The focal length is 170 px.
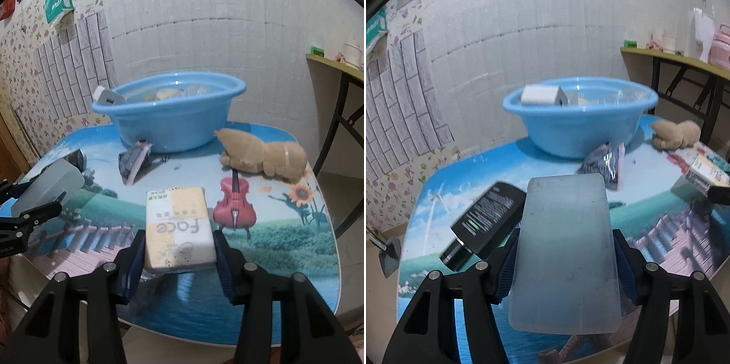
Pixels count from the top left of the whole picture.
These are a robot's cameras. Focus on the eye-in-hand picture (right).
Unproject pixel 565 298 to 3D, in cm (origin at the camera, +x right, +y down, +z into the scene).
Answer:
(0.8, 6.0, 7.4)

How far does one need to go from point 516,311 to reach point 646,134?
13.77 inches

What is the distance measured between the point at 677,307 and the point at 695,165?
0.144 meters

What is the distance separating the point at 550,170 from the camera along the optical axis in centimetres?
25.0

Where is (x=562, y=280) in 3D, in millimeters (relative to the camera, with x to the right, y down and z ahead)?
(7, 53, 81)

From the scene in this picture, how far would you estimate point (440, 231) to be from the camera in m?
0.197

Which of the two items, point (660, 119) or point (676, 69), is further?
point (676, 69)

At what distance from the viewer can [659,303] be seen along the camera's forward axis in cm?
4.3

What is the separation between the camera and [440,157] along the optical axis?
73.4 centimetres

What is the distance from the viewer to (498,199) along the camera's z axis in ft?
0.609

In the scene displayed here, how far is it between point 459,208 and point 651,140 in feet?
1.123

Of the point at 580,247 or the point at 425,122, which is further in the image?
the point at 425,122

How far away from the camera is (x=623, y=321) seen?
0.091 m

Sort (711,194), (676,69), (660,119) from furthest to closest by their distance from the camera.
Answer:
(676,69)
(660,119)
(711,194)

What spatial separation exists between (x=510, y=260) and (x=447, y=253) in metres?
0.105

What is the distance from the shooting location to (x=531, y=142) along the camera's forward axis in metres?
0.326

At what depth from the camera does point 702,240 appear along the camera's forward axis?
11.9cm
